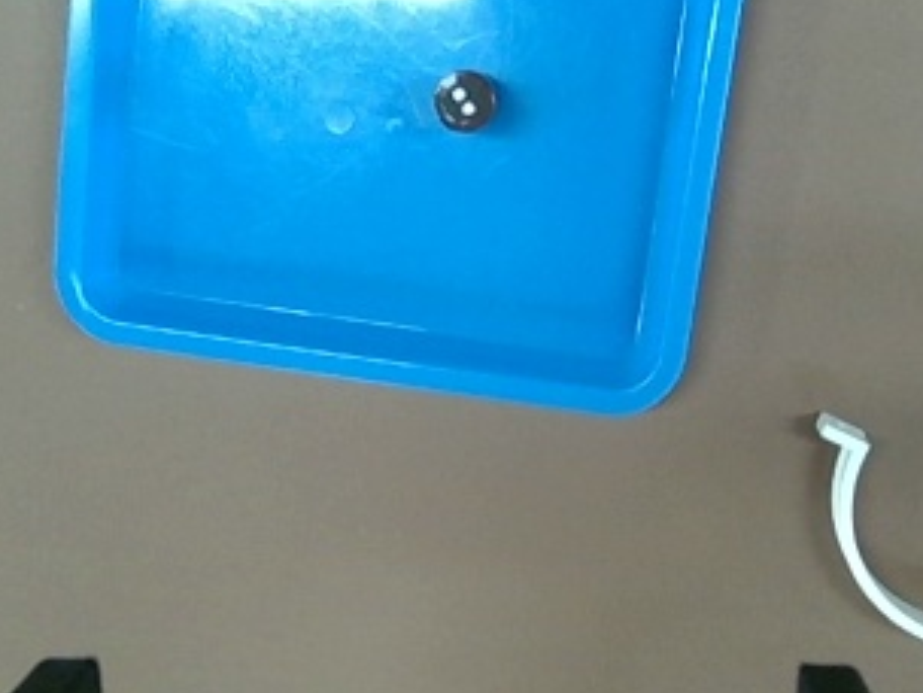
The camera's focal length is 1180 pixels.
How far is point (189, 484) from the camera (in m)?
0.661
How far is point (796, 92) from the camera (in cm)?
60.5
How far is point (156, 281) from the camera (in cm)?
64.1
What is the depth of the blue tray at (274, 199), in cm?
60.3
